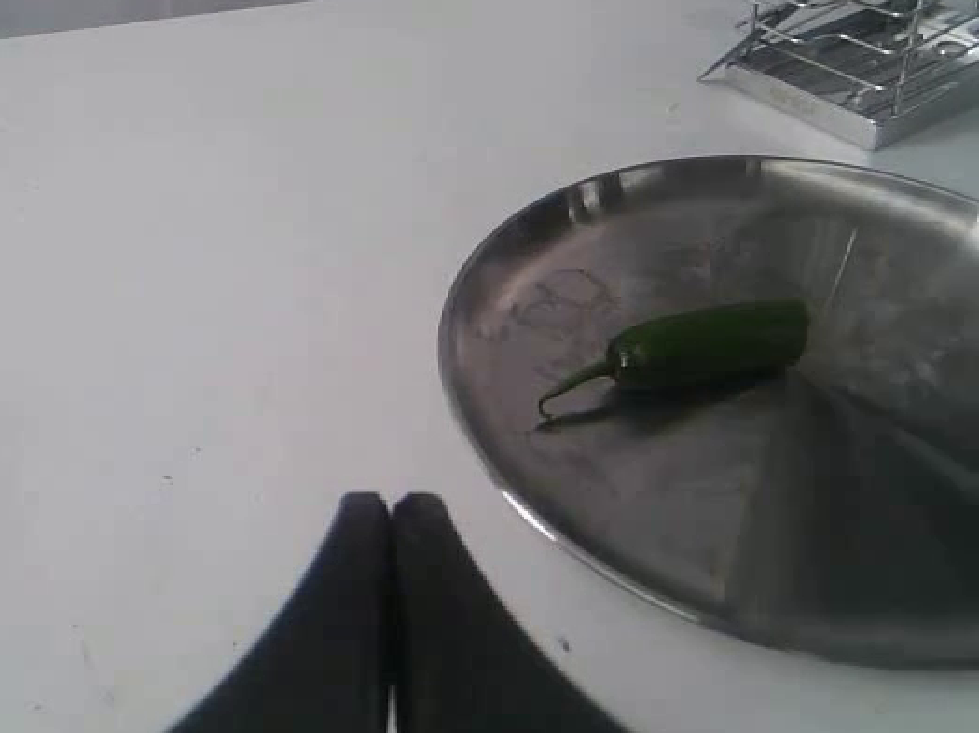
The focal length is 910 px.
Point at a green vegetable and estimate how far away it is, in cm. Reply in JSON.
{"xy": [741, 338], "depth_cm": 33.0}
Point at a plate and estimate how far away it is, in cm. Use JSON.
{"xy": [795, 510], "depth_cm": 28.9}
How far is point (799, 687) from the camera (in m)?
0.244
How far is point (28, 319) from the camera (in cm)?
40.9
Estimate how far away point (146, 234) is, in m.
0.460
